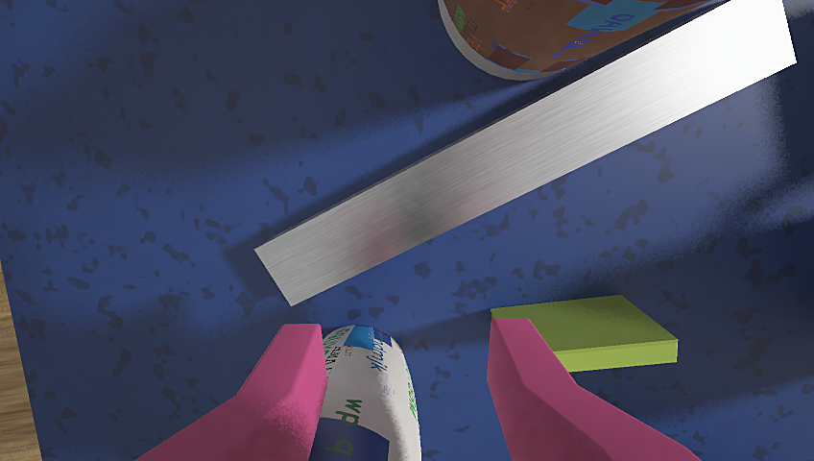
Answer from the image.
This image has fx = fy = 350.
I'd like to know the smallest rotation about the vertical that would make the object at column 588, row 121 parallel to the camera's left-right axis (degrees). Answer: 27
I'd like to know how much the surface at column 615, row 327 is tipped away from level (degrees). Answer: 90
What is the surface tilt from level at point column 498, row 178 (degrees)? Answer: 0
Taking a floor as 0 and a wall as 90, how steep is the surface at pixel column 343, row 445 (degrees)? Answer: 89
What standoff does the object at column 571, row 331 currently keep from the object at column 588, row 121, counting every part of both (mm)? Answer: 44
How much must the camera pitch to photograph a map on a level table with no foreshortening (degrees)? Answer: 15
